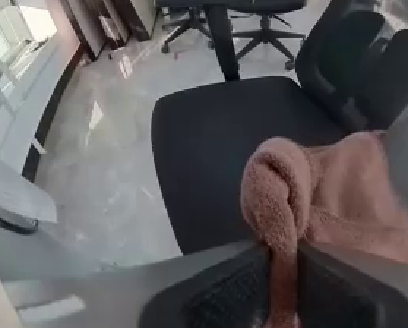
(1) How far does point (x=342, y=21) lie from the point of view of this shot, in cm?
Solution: 44.6 cm
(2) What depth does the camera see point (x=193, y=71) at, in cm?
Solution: 157.8 cm
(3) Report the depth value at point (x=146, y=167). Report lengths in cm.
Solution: 119.2 cm
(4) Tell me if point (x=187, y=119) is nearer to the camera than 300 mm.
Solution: no
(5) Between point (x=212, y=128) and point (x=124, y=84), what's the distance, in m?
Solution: 1.357 m
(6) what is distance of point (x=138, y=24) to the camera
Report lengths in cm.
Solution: 192.5 cm
